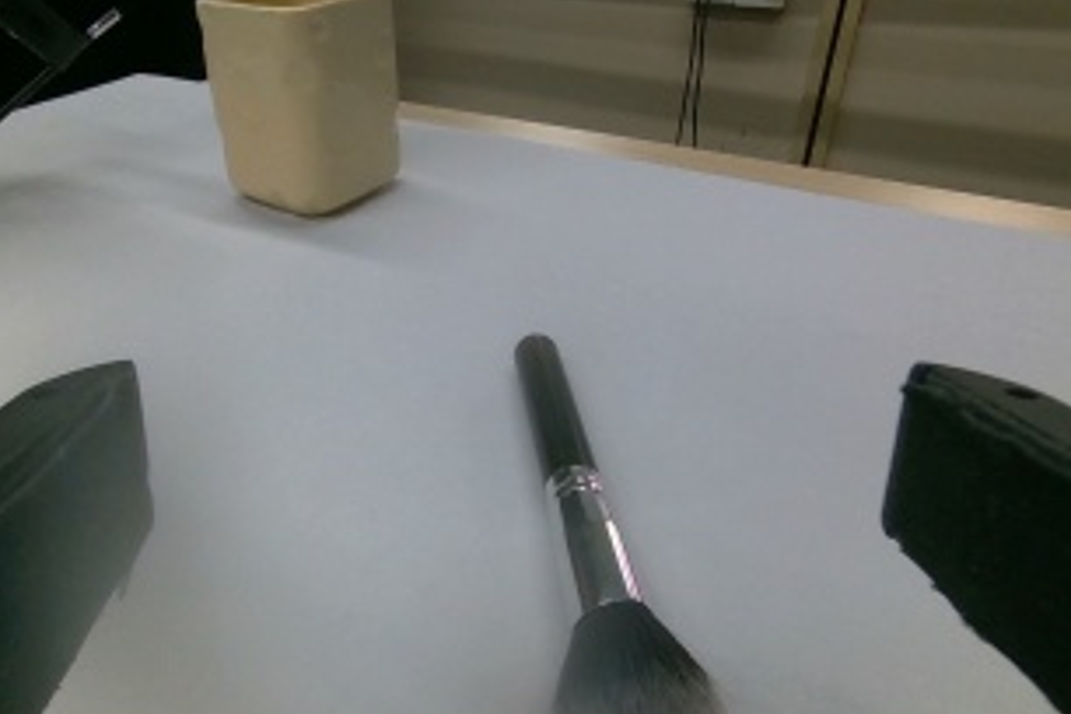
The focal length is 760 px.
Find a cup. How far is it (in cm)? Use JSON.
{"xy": [295, 29], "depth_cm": 35.6}
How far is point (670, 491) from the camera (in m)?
0.23
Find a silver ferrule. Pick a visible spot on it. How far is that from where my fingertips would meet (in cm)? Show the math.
Where the fingertips would meet: pixel (506, 378), depth ≈ 11.2 cm
Silver ferrule: pixel (603, 582), depth ≈ 18.4 cm
Forward = object depth - fingertip depth = 18.4 - 11.2 = 7.2 cm
Right of the fingertips ≈ 2.9 cm
Down from the fingertips ≈ 5.4 cm
Straight-line distance = sqrt(forward^2 + right^2 + down^2) = sqrt(7.2^2 + 2.9^2 + 5.4^2) = 9.5 cm
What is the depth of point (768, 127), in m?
1.46
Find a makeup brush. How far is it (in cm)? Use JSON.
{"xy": [635, 694], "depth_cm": 15.2}
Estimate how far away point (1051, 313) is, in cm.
31.2
